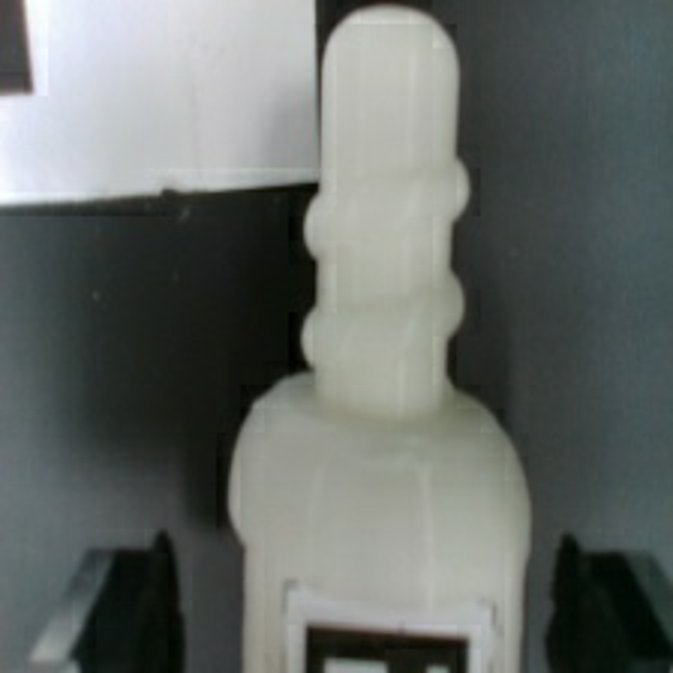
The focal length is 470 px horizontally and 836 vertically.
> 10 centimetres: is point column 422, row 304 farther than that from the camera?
No
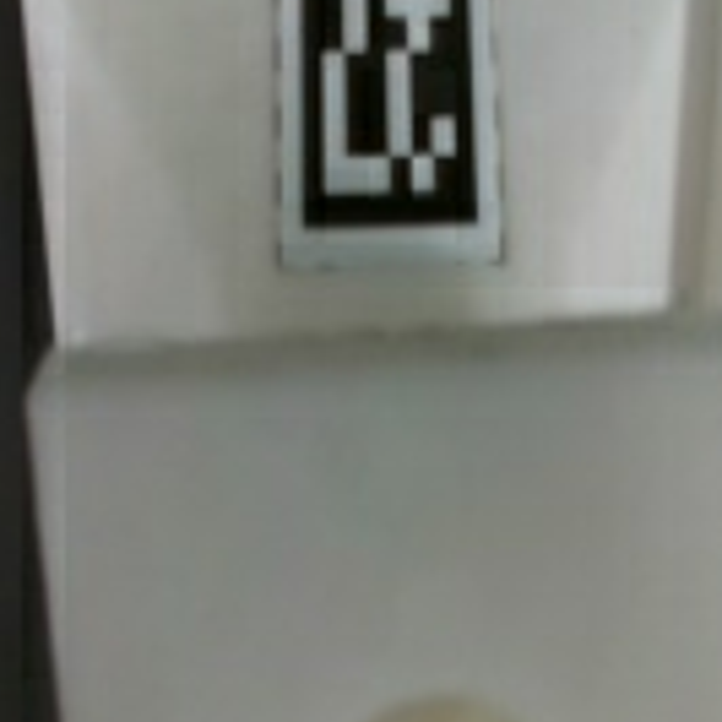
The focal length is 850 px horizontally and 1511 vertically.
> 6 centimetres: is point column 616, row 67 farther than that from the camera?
Yes
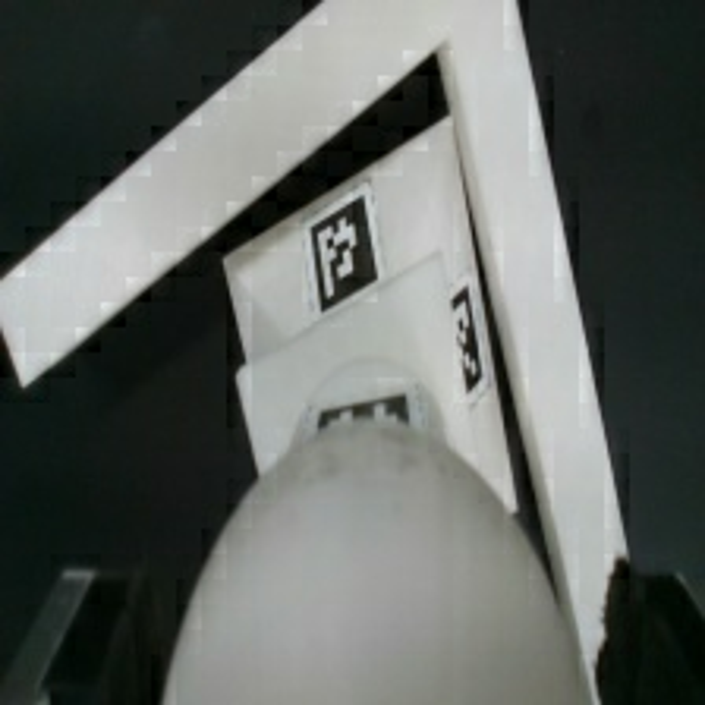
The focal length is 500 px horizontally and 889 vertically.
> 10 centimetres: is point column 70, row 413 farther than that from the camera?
Yes
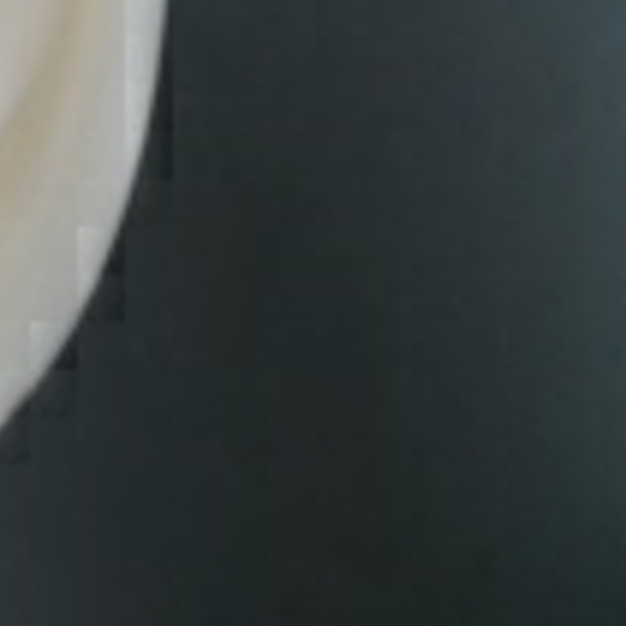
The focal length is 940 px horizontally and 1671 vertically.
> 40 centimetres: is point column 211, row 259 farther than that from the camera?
No
